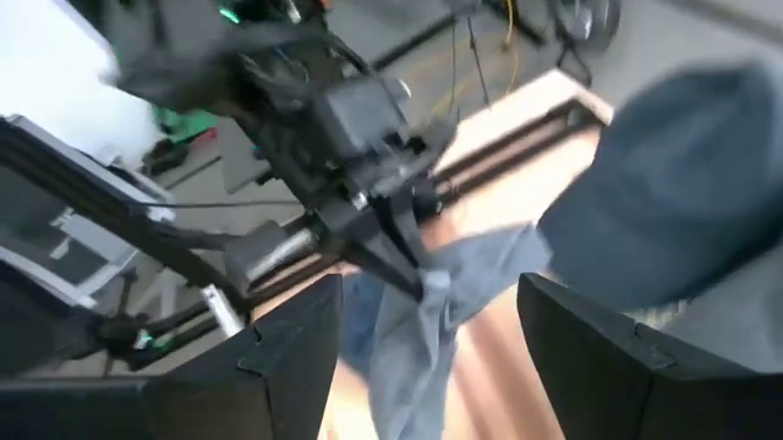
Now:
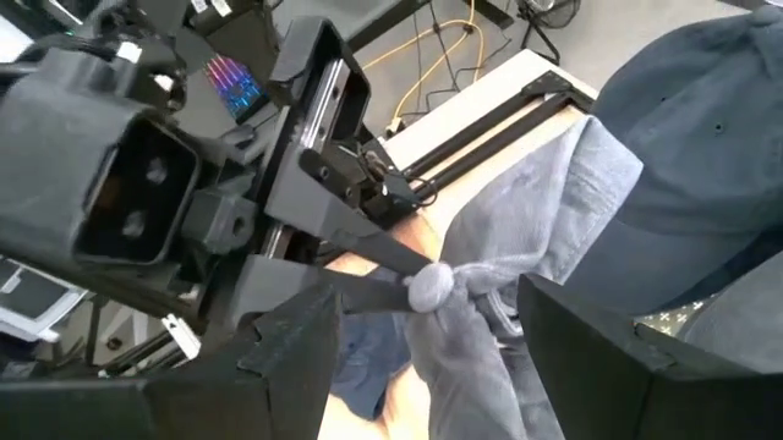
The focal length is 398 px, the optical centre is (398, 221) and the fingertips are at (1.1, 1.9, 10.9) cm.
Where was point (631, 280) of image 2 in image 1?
[622, 278]
